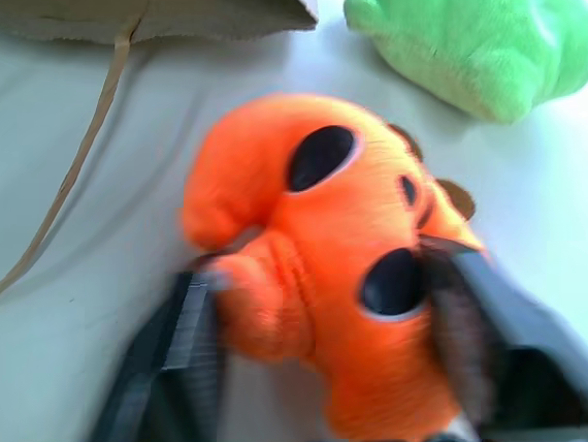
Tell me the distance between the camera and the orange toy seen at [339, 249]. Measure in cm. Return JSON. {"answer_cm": 8.7}
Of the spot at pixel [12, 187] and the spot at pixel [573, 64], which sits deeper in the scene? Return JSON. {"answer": "spot at pixel [573, 64]"}
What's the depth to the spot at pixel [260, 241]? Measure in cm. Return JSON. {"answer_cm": 9.4}
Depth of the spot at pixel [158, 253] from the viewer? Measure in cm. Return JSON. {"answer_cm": 11.5}
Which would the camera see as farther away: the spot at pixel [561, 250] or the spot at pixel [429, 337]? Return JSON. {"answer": "spot at pixel [561, 250]"}
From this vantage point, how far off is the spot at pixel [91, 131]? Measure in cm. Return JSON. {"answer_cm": 13.0}
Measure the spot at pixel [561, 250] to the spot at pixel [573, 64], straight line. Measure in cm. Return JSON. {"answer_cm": 6.7}
